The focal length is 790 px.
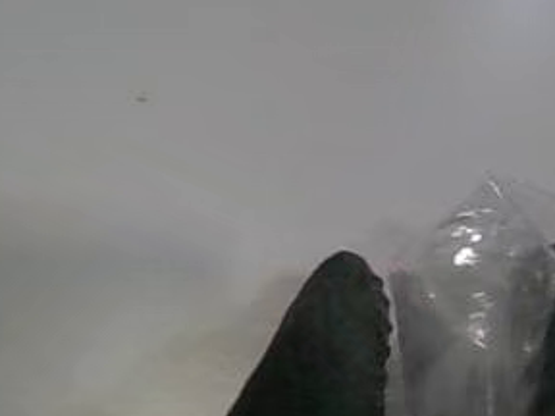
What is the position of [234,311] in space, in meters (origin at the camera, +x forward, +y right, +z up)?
(0.120, -0.006, -0.015)

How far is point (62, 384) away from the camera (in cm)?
11.1

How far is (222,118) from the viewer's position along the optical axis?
0.150 m

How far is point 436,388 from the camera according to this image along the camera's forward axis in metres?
0.092

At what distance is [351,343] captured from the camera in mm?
73

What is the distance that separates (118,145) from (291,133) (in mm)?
31

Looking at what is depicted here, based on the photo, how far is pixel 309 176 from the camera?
140 mm

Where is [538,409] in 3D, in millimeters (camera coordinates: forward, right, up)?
(79, 27, -21)

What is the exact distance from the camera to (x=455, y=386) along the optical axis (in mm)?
90

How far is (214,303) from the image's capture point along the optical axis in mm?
121

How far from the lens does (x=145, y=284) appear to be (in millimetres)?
123

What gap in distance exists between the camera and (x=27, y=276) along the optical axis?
0.124m

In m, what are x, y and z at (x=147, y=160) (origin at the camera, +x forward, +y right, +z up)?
(0.141, -0.022, 0.008)
